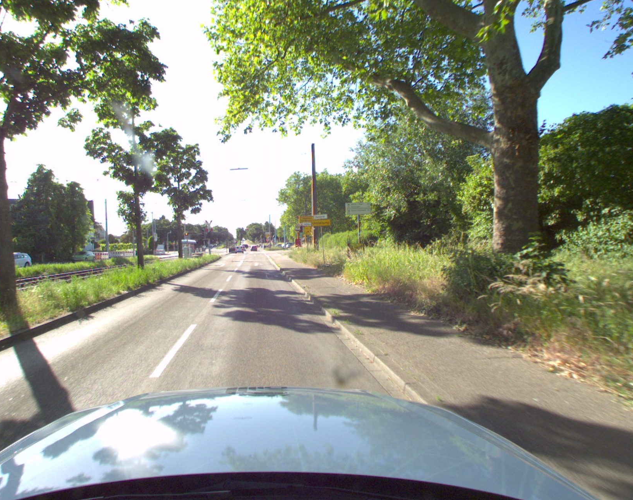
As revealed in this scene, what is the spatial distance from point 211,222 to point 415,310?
117 feet

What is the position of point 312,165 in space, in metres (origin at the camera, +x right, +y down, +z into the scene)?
(-0.66, -7.46, 33.97)

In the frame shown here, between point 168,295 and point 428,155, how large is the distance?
1456cm

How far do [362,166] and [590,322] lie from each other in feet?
78.5

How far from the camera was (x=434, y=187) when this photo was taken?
20.7 m

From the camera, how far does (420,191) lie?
2263 cm

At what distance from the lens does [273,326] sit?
282 inches

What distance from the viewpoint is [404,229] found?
89.7 feet

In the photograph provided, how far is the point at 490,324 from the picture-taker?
6074mm

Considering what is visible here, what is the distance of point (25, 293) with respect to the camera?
8.06m

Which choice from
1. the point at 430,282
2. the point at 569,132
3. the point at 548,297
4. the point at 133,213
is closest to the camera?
the point at 548,297

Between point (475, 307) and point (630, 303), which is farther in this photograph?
point (475, 307)

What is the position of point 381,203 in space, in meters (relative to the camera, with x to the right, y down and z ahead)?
(3.60, -2.69, 23.13)

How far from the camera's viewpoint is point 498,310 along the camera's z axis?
606 centimetres

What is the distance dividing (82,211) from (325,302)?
48.6m

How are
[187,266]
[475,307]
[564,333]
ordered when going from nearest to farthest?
[564,333], [475,307], [187,266]

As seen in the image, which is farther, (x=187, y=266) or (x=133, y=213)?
(x=187, y=266)

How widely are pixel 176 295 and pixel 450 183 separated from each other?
1414 centimetres

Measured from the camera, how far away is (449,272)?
790 centimetres

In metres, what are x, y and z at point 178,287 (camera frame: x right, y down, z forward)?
(-5.28, 1.42, 13.67)

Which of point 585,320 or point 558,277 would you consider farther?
point 558,277

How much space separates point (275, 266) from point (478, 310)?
70.4 ft

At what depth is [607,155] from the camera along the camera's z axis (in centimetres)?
1083
